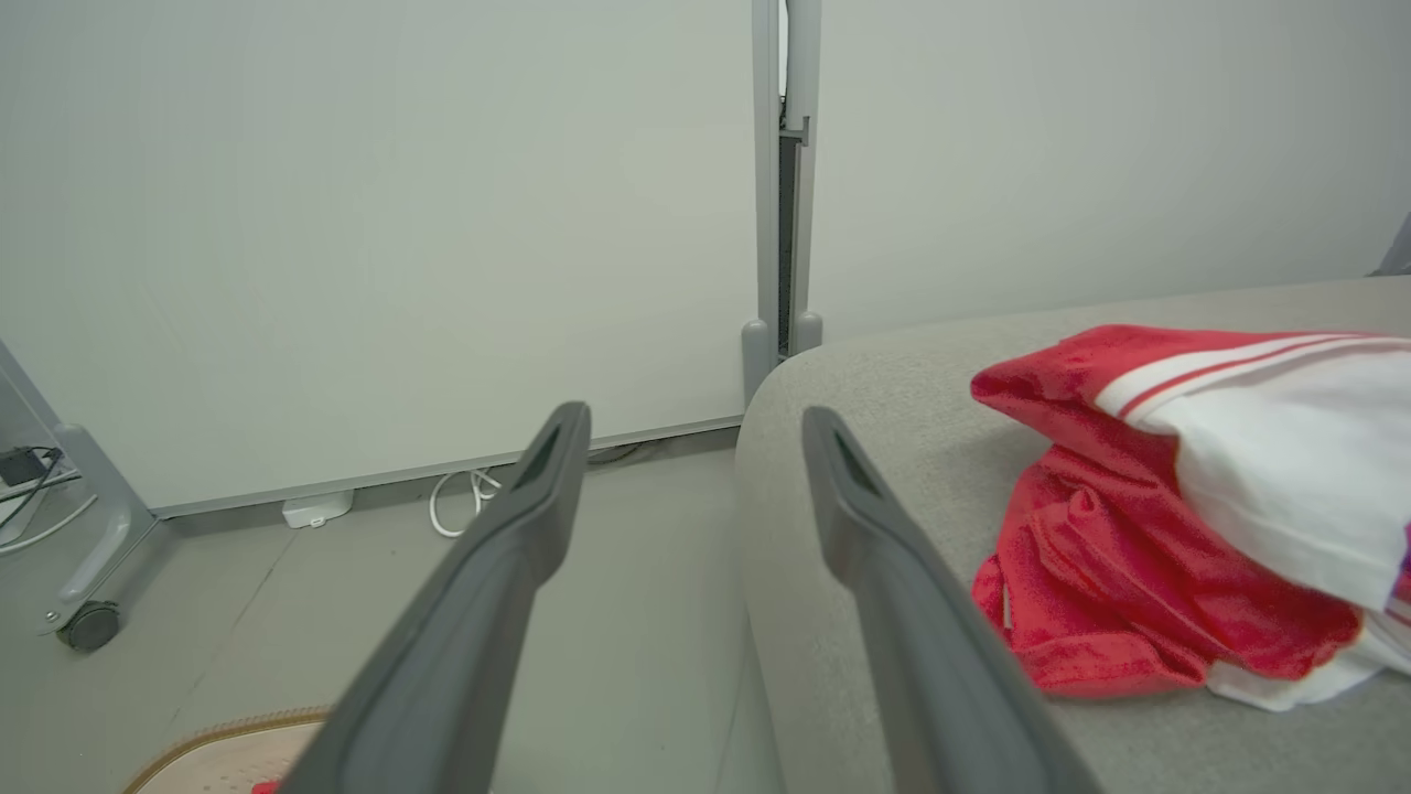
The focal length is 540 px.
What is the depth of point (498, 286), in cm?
68.9
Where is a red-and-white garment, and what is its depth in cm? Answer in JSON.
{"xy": [1193, 564], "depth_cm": 19.1}
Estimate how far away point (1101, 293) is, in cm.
83.8
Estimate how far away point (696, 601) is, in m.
0.677
